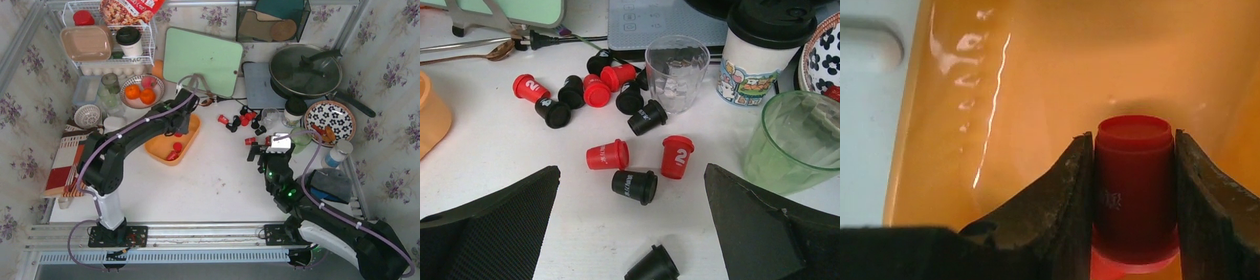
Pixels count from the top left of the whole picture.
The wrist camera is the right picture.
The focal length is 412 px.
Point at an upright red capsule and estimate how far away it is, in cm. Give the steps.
Position in the image: (1133, 188)
Edge pixels: (1135, 116), (1135, 273)
Apparent span = 273 - 116 = 157 px
Actual span ≈ 5.1 cm
Depth = focal length * actual span / apparent span = 412 * 5.1 / 157 = 13.4 cm
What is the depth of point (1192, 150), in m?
0.12
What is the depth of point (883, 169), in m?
0.28
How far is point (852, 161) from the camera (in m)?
0.28
